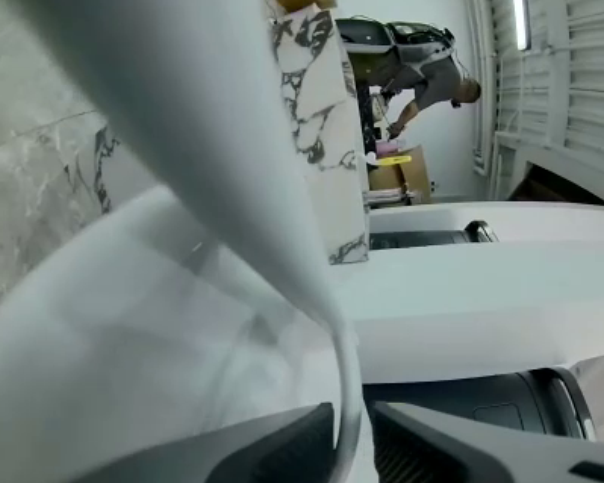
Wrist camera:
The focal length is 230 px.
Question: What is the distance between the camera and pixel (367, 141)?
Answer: 125.7 cm

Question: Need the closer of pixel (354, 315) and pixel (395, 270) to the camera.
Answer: pixel (354, 315)

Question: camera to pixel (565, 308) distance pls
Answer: 21.6 cm

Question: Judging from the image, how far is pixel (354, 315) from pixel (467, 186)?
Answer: 411.7 cm

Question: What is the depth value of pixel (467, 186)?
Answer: 328.8 cm

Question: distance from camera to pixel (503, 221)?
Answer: 96.6 cm

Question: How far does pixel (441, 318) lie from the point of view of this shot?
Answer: 29.3 cm

